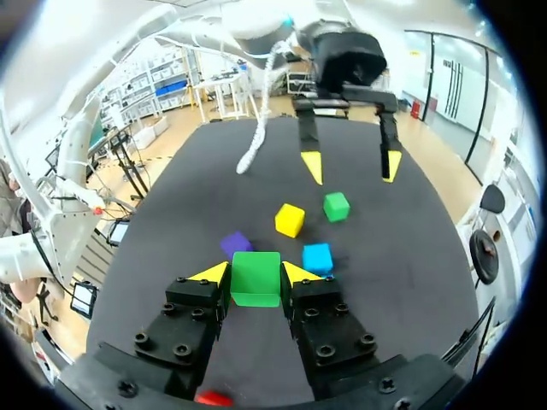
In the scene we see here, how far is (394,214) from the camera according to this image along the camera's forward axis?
0.253 m

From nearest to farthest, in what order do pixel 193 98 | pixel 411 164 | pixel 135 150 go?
pixel 411 164
pixel 135 150
pixel 193 98

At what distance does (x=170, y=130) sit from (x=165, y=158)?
1.051 metres

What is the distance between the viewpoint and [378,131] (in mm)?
469

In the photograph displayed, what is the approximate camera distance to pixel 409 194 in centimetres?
28.0

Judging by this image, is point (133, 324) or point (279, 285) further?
point (133, 324)

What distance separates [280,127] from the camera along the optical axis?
50.7 cm

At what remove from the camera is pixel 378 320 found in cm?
14.7

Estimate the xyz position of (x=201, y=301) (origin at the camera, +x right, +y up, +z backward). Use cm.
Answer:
(-2.4, -4.2, -6.1)

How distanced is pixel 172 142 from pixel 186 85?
6.899 feet

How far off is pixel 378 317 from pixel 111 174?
10.061 feet

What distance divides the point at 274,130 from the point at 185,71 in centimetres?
413.6

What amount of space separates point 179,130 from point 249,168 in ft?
9.266

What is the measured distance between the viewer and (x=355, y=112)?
2.667 metres

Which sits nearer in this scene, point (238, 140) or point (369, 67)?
point (369, 67)

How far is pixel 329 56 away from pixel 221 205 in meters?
0.270

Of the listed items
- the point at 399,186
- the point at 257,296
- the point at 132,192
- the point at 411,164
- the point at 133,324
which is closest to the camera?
the point at 257,296

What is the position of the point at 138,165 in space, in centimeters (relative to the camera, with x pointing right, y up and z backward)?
(-160.8, 43.3, -196.0)

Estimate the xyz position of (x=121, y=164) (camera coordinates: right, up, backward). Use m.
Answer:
(-1.166, 0.283, -1.165)

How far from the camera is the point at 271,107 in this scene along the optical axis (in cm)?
291.1

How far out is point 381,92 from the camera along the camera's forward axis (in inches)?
5.86

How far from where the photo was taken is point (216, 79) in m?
1.895

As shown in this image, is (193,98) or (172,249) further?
(193,98)
